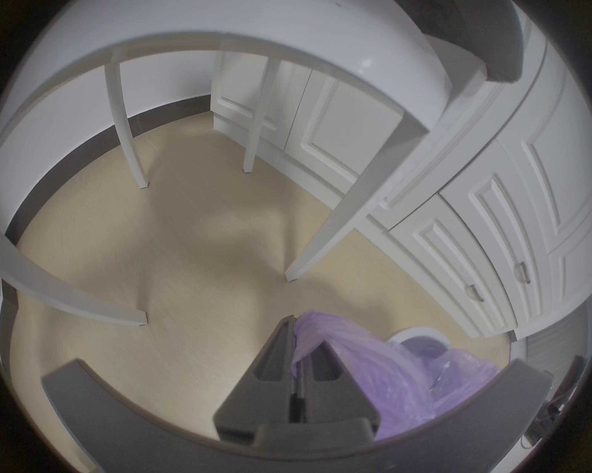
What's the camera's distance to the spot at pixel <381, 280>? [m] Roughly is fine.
I'd estimate 0.44 m.

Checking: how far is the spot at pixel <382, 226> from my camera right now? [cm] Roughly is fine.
Roughly 44 cm.

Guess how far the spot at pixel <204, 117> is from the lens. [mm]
Roughly 609 mm from the viewpoint.

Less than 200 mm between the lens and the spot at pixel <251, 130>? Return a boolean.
False

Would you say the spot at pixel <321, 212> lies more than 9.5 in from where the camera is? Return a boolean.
True

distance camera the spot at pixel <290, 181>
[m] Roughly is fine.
I'd say 0.53 m.

